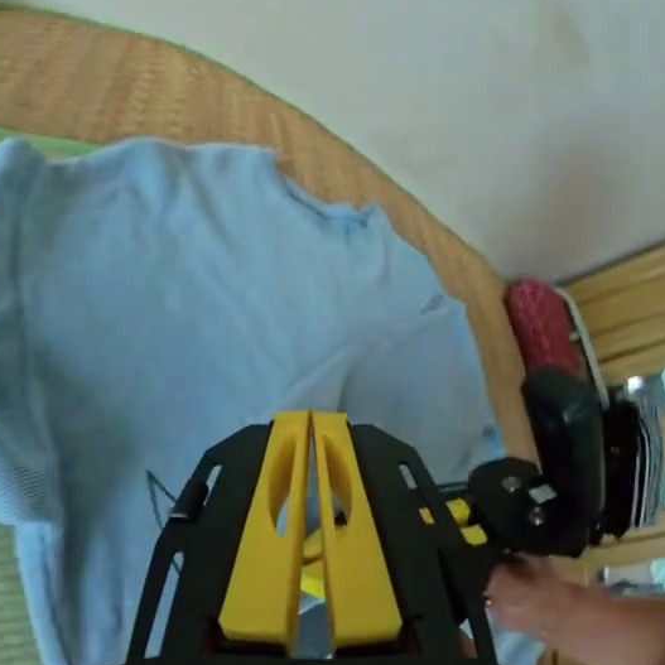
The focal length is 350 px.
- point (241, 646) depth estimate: 46 mm
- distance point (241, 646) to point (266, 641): 5 mm
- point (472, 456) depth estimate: 501 mm
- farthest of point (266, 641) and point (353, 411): point (353, 411)
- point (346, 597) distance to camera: 56 mm
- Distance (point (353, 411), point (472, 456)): 262 mm
